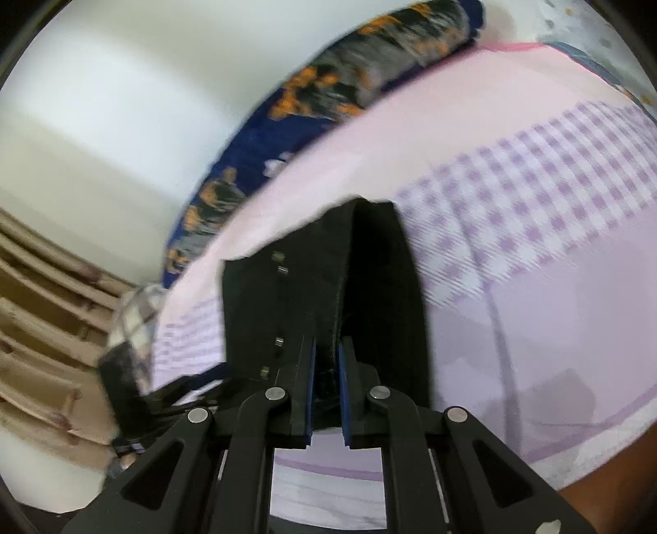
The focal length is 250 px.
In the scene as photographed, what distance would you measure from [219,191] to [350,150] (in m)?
0.302

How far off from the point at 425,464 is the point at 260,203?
496 millimetres

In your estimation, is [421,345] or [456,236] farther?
[456,236]

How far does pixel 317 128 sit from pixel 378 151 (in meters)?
0.165

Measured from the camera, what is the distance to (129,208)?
649mm

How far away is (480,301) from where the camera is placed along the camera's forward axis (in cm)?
15.7

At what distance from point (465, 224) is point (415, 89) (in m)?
0.282

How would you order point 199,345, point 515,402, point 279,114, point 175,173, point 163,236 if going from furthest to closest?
point 163,236, point 175,173, point 199,345, point 279,114, point 515,402

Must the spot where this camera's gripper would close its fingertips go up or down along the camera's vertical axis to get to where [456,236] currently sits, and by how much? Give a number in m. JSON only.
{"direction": "up", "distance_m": 0.072}

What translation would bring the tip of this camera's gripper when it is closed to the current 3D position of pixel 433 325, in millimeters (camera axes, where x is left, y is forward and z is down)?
(-78, 46, -3)

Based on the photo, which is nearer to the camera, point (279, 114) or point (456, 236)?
point (456, 236)

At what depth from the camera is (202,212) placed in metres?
0.528

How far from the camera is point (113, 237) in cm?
74.2

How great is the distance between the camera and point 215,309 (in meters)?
0.434

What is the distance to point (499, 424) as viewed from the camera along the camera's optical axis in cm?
11.4

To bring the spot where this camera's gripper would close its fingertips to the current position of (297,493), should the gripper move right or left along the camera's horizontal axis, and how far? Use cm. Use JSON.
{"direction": "left", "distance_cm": 3.1}

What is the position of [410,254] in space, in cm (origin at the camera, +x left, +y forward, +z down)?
(-6.8, 20.2, -2.0)

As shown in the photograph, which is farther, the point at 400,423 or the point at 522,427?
the point at 522,427

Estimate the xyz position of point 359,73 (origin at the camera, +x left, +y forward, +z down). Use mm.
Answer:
(-51, 304, -326)

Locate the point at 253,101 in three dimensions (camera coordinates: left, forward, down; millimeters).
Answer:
(163, 445, -392)

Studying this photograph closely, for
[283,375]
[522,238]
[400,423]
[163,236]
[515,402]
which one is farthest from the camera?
[163,236]

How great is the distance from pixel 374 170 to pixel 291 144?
210 millimetres

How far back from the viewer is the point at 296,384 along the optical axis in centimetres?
8.5

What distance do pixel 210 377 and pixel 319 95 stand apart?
444mm

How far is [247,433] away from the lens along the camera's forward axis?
58 mm

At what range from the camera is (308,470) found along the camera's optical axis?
0.611 feet

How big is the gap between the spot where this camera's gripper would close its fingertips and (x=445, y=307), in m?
0.098
